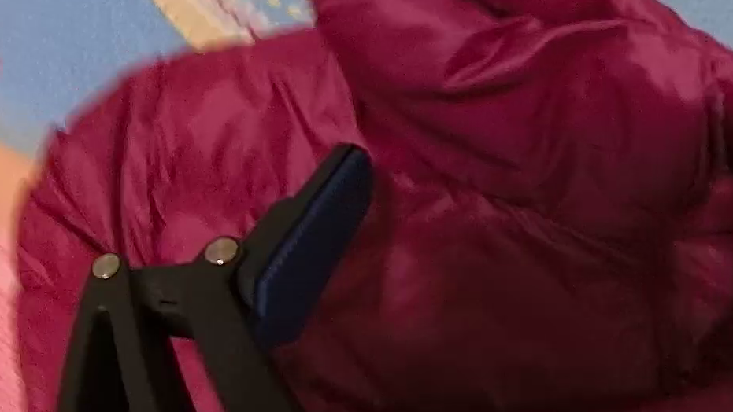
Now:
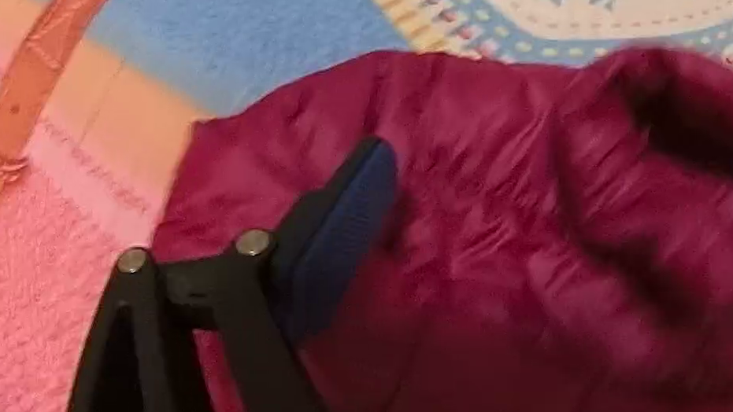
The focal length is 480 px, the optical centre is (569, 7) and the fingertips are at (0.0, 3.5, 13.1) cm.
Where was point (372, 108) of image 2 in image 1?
[122, 131]
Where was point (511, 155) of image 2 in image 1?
[240, 144]
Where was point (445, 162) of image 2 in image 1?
[176, 172]
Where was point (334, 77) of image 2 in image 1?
[89, 109]
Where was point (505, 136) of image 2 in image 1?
[232, 125]
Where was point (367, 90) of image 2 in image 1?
[116, 113]
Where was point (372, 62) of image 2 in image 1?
[120, 82]
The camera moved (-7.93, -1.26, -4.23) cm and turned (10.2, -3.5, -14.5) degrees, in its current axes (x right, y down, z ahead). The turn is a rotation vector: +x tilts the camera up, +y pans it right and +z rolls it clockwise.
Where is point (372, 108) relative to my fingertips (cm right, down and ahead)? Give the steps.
Match in image 1: (122, 131)
Lens distortion: too large to triangulate
Estimated depth ≈ 13.9 cm
Right of the camera ≈ -6.1 cm
Down from the camera ≈ 3.2 cm
Offset = (right, down, depth) - fingertips = (-6.1, 3.2, 13.9) - (0.0, 3.5, 13.1) = (-6.1, -0.3, 0.8) cm
Between the fingers? no
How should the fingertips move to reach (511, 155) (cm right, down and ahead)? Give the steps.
Match in image 1: (240, 144)
Lens distortion: too large to triangulate
Estimated depth ≈ 14.7 cm
Right of the camera ≈ -1.8 cm
Down from the camera ≈ 4.7 cm
Offset = (right, down, depth) - fingertips = (-1.8, 4.7, 14.7) - (0.0, 3.5, 13.1) = (-1.8, 1.2, 1.6) cm
Between the fingers? maybe
